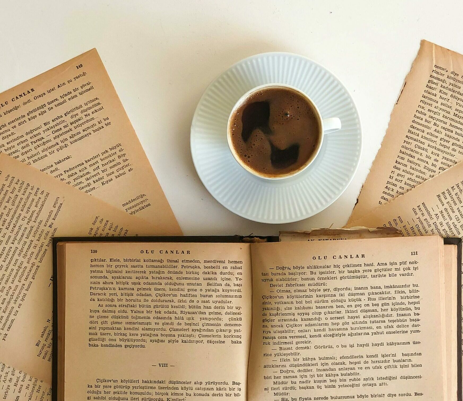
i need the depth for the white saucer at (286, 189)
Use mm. 433 millimetres
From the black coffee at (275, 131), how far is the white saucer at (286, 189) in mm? 43 millimetres
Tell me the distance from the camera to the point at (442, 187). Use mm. 443 millimetres
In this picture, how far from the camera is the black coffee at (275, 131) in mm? 421 millimetres
